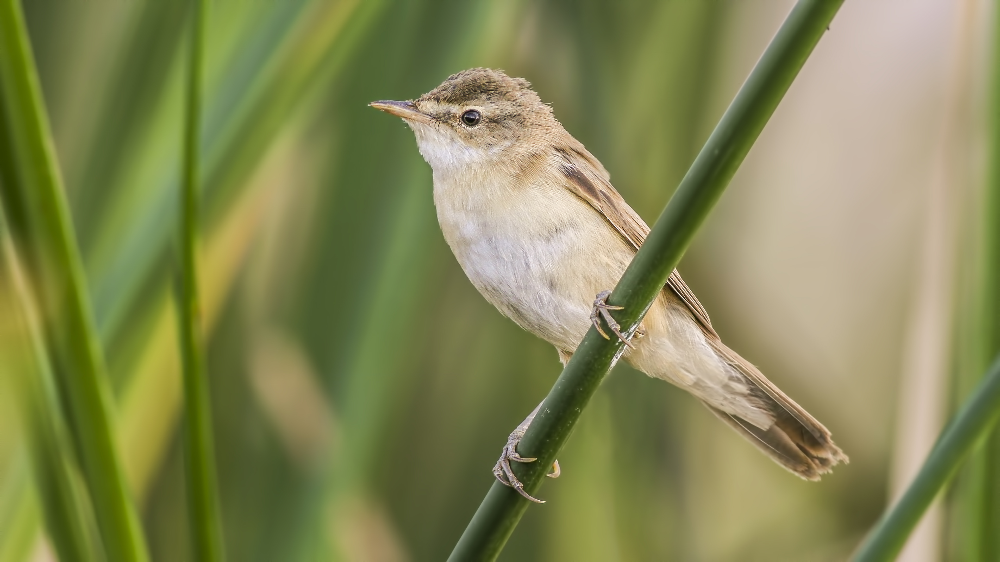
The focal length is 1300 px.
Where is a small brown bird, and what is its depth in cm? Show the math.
Location: (578, 256)
Edge pixels: (414, 100), (818, 476)
Span in the image = √((818 − 414)² + (476 − 100)²) = 552 px
Actual span ≈ 11.7 cm
Depth = focal length × actual span ÷ span in the image = 1300 × 11.7 ÷ 552 = 27.6 cm
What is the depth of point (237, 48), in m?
0.264
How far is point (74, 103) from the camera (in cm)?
31.3
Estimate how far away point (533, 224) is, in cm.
26.5
